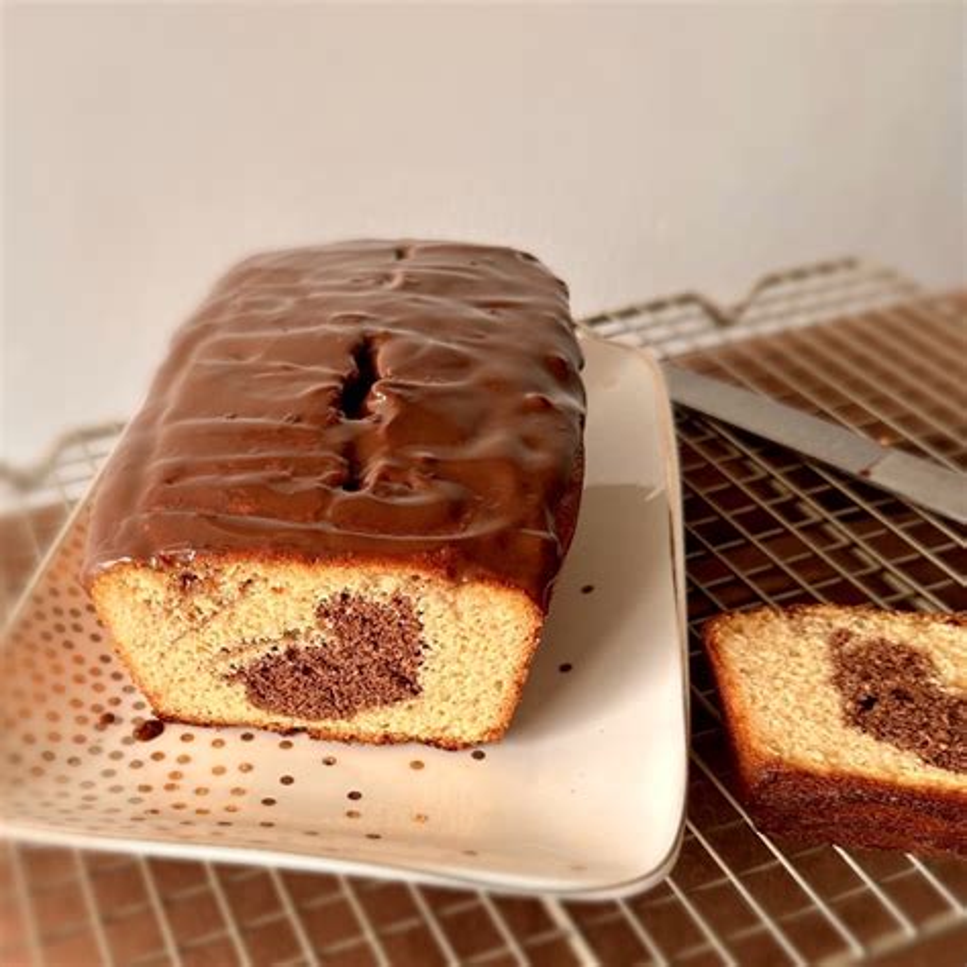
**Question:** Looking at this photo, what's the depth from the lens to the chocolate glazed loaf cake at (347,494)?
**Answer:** 49.1 cm

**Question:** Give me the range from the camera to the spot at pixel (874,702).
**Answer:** 51.6 cm

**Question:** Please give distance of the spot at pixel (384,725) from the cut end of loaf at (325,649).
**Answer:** 2.8 cm

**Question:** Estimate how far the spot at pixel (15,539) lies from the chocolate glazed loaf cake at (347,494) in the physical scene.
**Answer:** 14.4 cm

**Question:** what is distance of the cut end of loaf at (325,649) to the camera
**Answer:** 50.5 cm

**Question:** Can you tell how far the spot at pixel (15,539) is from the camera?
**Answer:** 59.1 cm

